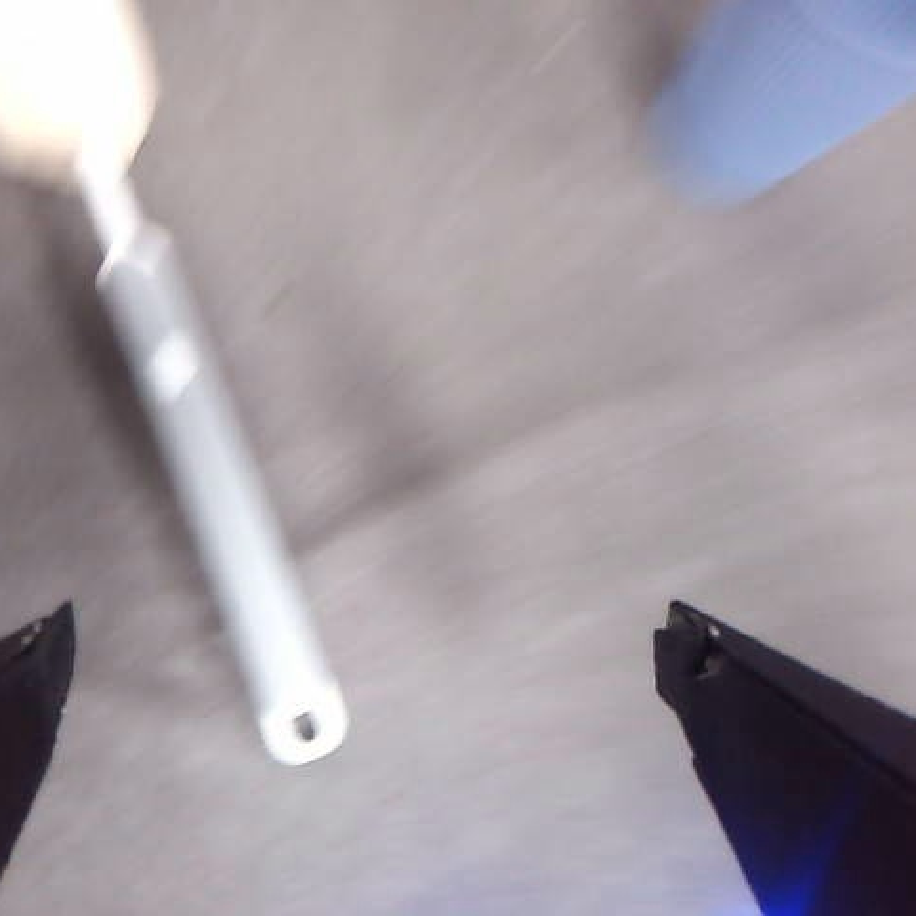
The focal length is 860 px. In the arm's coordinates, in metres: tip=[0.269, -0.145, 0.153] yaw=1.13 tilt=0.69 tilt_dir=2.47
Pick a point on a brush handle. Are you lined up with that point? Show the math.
Brush handle: at (214, 518)
Going straight down, the gripper lands at: (285, 706)
Offset right in the picture ~ -0.024 m
Offset up in the picture ~ 0.056 m
Picture right, in the arm's axes = (cos(yaw), sin(yaw)) = (cos(1.13), sin(1.13)) = (0.427, 0.904)
Picture up, in the arm's axes = (-sin(yaw), cos(yaw)) = (-0.904, 0.427)
Move = offset right * picture right + offset up * picture up = -0.024 * (0.427, 0.904) + 0.056 * (-0.904, 0.427) = (-0.061, 0.002) m
New position = tip + move = (0.269, -0.145) + (-0.061, 0.002) = (0.208, -0.143) m
Length of the move = sqrt((-0.061)**2 + 0.002**2) = 0.061 m
Lined up (within 0.02 m)? 0.061 >= 0.02, so no
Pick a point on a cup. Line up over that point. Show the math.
Cup: at (787, 98)
Going straight down, the gripper lands at: (285, 706)
Offset right in the picture ~ 0.146 m
Offset up in the picture ~ 0.183 m
Picture right, in the arm's axes = (cos(yaw), sin(yaw)) = (cos(1.13), sin(1.13)) = (0.427, 0.904)
Picture up, in the arm's axes = (-sin(yaw), cos(yaw)) = (-0.904, 0.427)
Move = offset right * picture right + offset up * picture up = 0.146 * (0.427, 0.904) + 0.183 * (-0.904, 0.427) = (-0.103, 0.210) m
New position = tip + move = (0.269, -0.145) + (-0.103, 0.210) = (0.166, 0.065) m
Length of the move = sqrt((-0.103)**2 + 0.210**2) = 0.234 m
Lined up already (within 0.02 m)? 0.234 >= 0.02, so no
